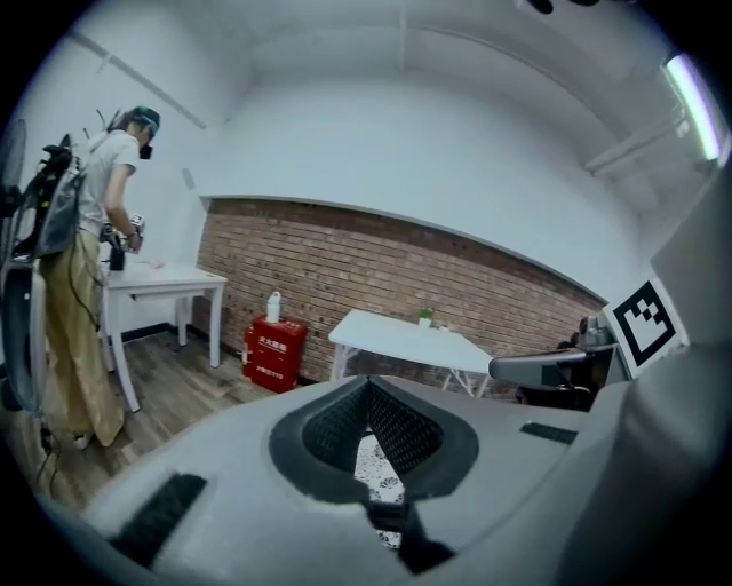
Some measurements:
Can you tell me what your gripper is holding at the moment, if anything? My gripper doesn't appear to be holding anything.
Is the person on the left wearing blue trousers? No, they're tan or yellowish.
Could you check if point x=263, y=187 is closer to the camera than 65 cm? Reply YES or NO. NO
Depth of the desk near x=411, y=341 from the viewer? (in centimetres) It's about 78.2 cm away.
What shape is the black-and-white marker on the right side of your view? Square
